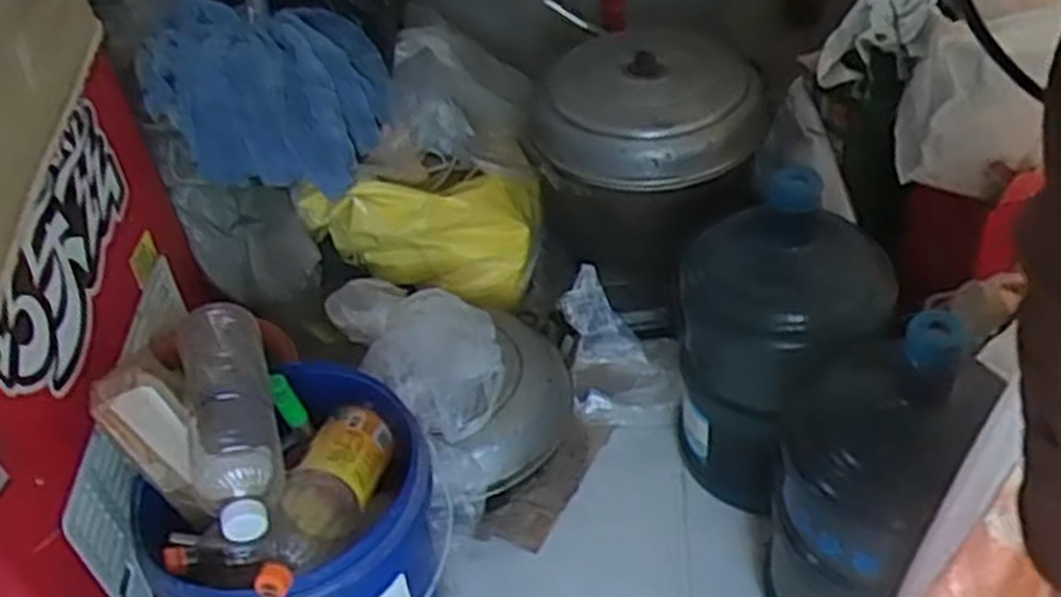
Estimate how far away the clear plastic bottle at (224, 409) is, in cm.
97.5
